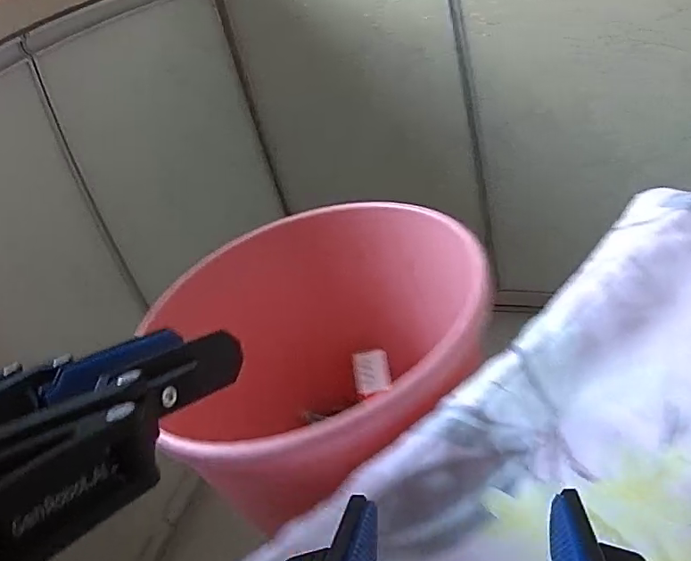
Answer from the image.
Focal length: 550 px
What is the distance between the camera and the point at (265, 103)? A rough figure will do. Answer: 91 centimetres
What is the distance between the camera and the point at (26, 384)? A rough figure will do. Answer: 17 centimetres
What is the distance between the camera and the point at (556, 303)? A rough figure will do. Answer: 26 centimetres
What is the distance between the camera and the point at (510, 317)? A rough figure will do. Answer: 96 centimetres
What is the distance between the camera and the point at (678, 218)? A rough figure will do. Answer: 27 centimetres
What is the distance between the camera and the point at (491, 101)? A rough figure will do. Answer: 74 centimetres
